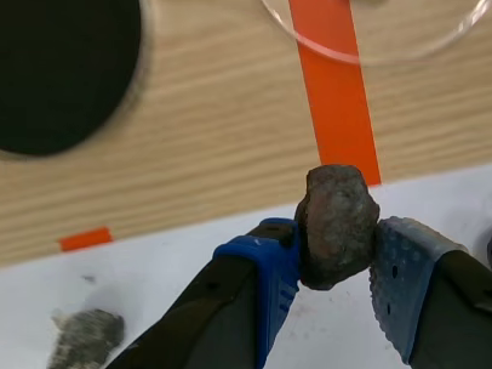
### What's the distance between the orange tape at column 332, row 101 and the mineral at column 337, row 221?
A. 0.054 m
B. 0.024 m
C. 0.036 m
A. 0.054 m

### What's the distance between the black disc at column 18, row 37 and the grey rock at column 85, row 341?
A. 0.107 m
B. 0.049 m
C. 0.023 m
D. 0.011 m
A. 0.107 m

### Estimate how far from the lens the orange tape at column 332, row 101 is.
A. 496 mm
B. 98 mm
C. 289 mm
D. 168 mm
D. 168 mm

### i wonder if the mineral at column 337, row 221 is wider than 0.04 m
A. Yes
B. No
B. No

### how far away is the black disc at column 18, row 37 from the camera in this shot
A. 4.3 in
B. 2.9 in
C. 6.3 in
C. 6.3 in

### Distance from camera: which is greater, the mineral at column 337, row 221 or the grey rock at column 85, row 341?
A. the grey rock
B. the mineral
A. the grey rock

